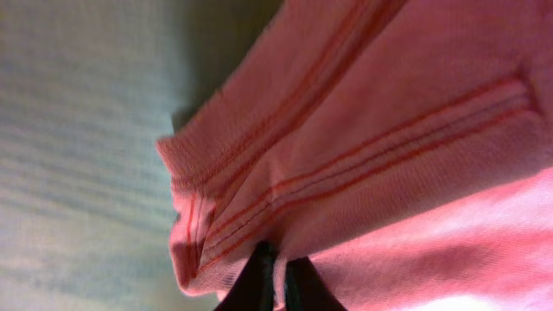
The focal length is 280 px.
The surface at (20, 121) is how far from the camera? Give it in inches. 3.5
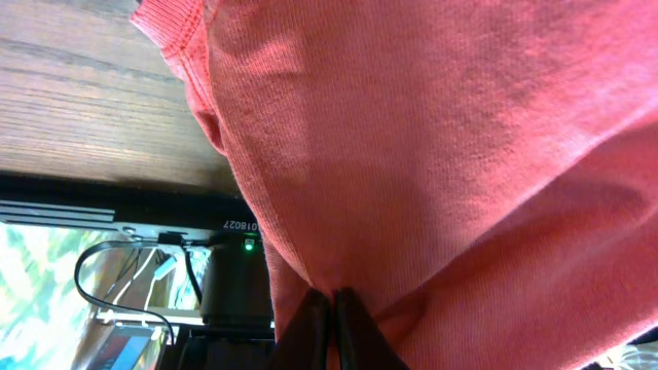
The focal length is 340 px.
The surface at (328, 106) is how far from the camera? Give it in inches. 4.6
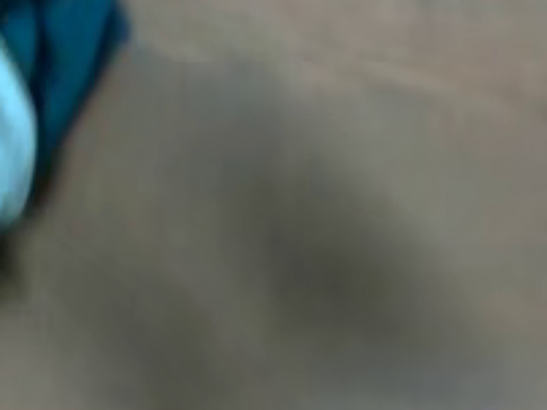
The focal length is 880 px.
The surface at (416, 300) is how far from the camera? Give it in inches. 15.6
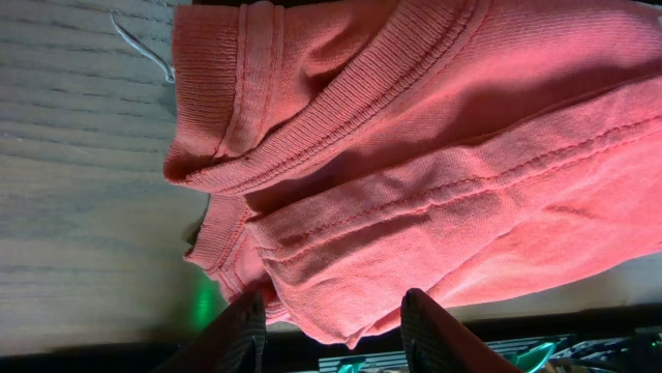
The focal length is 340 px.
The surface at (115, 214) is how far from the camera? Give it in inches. 5.6
